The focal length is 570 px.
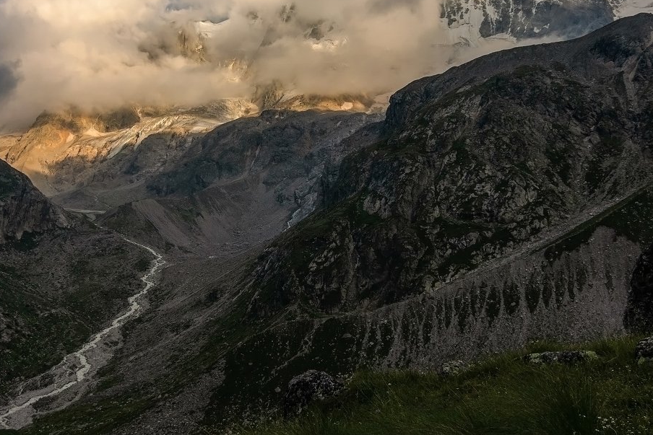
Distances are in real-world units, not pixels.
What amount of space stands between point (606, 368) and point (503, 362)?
3490 millimetres

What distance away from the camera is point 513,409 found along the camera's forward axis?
876 centimetres

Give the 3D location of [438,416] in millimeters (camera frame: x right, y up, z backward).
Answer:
(1844, -3387, -9969)

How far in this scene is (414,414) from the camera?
35.4 ft

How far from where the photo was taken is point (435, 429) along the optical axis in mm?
8846

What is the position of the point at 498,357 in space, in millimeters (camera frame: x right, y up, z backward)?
(5266, -4386, -18472)

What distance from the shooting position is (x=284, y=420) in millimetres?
13837

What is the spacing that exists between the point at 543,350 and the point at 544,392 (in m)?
9.62

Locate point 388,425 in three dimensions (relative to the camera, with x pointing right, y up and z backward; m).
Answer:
(0.98, -3.52, -9.82)

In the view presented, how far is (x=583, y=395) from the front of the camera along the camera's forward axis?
27.2 feet

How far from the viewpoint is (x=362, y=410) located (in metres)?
13.9

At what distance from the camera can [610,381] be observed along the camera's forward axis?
12381 mm

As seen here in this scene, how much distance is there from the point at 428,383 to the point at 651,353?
17.9 ft

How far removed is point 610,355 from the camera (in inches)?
611

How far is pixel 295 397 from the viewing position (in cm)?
1975
